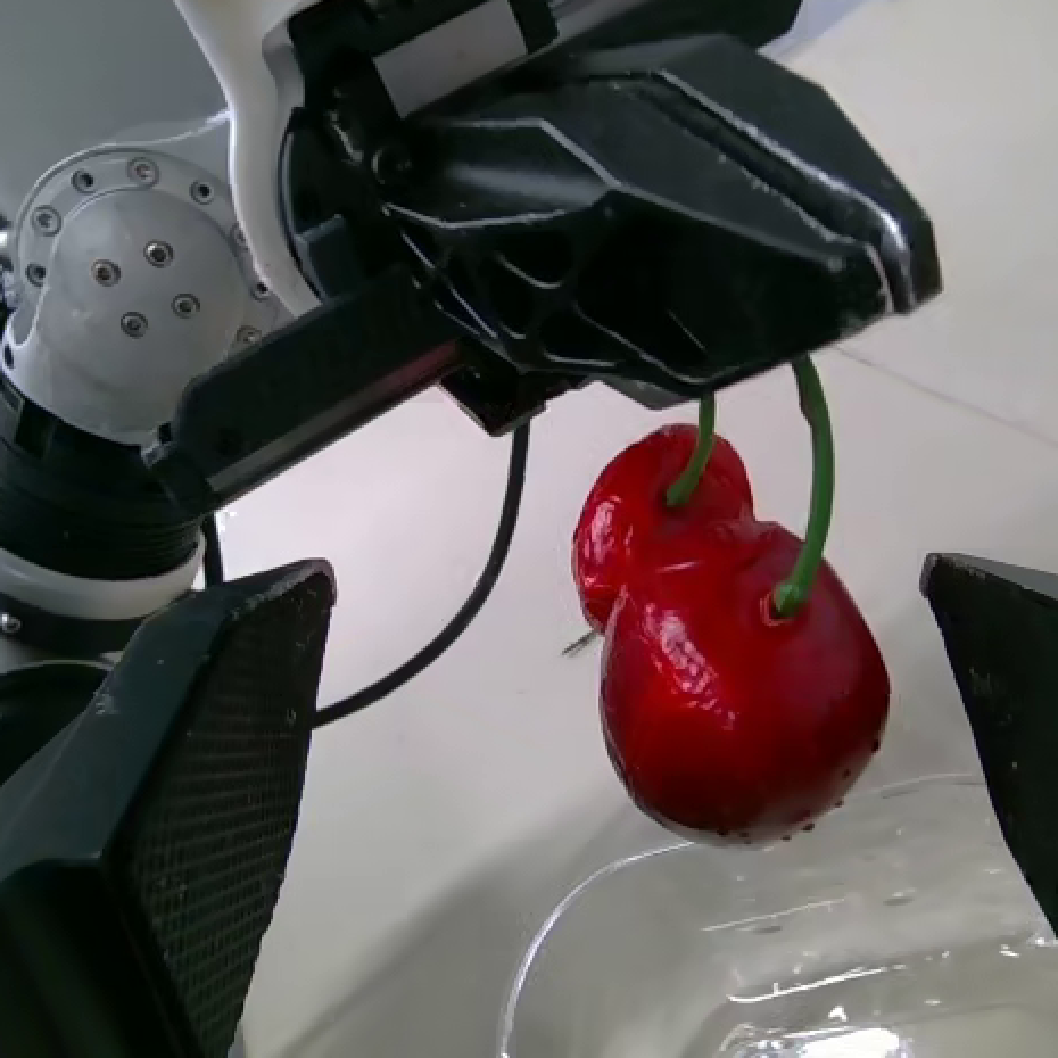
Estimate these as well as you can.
Question: If the red cherry seen at (742, 711) is the target, which direction of camera turn would correct the aim, left or right?
Answer: right

Question: Hit the green stem seen at (792, 590) from its left side, as seen in the image: would it move toward the picture's middle?
Answer: no

